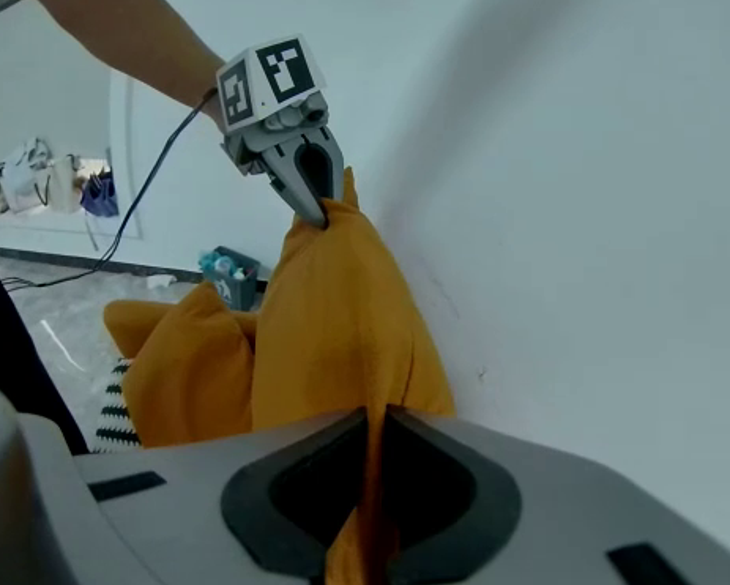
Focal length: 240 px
What's the z-distance of the spot at column 448, row 133 from the camera in centimeters? Reply in plain English.
Answer: 28.7cm or so.
What's the z-distance of the spot at column 434, row 240 from the camera in centimeters? Reply in plain English.
Answer: 31.2cm or so.
What's the z-distance of the spot at column 500, row 87 from the camera in centimeters? Reply in plain English.
Answer: 19.4cm or so.
What's the z-distance of the spot at column 584, row 216 from the camera in centimeters? Reply in plain English.
Answer: 12.9cm or so.
